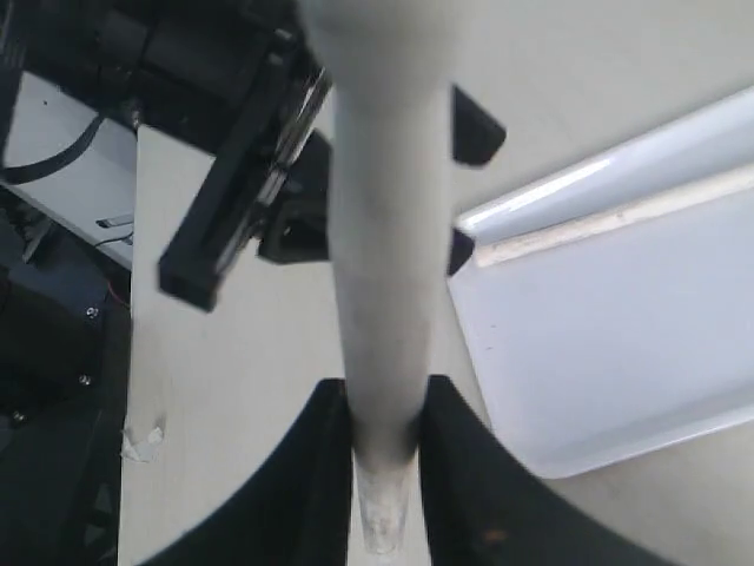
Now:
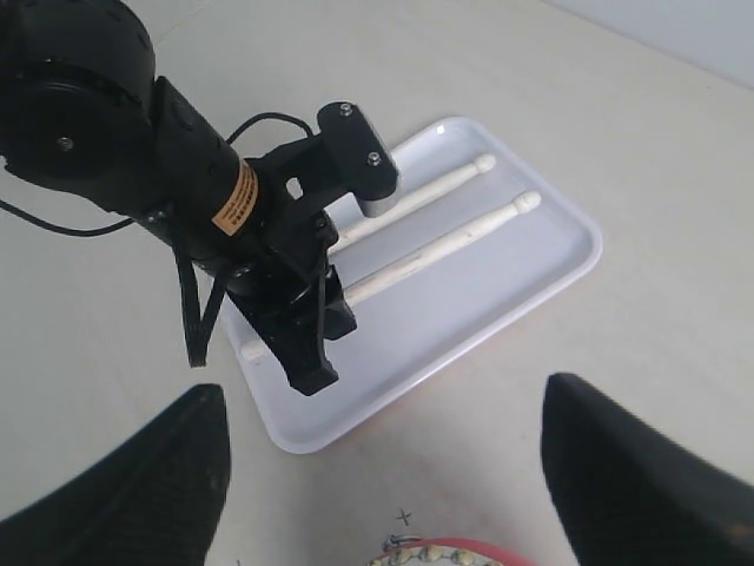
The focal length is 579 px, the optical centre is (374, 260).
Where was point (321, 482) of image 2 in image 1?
hidden
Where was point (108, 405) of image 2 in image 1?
[318, 353]
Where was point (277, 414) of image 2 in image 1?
[507, 416]
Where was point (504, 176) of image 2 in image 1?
out of view
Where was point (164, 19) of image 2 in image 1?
out of view
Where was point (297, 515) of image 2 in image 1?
hidden
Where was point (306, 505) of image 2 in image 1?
hidden
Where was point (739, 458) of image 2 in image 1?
out of view
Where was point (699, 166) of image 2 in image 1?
out of view
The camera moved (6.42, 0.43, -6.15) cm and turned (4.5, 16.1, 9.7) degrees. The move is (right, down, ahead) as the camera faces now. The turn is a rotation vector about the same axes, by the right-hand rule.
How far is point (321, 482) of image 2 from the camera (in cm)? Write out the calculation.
In image 1: hidden, so can't triangulate
Estimated depth: about 36.6 cm
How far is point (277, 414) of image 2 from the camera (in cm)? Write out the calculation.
In image 1: (507, 416)
Lens distortion: small
Corrected for the turn = (507, 416) rotated by (-4.5, -16.1, -9.7) degrees = (372, 449)
Shift in x = 372 - 277 = 95 px
Pixels from centre = 372 - 374 = -2 px
Depth = (focal length * move right - pixels from centre * move ahead) / shift = (579 * 6.42 - (-2) * (-6.15)) / 95 = (3717.18 - 12.3) / 95 = 3704.88 / 95 = 39.0 cm
